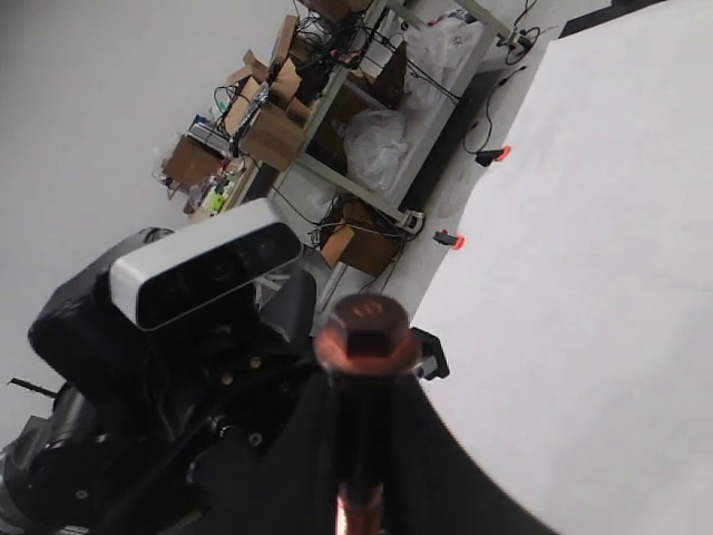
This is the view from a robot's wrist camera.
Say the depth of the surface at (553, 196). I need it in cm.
about 56.2 cm
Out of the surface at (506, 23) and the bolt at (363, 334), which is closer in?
the bolt at (363, 334)
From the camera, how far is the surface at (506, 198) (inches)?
about 24.9 in
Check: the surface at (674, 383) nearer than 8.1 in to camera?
no
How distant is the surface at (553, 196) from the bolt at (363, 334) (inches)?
about 20.1 in
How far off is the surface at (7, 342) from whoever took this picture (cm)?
about 319.9 cm
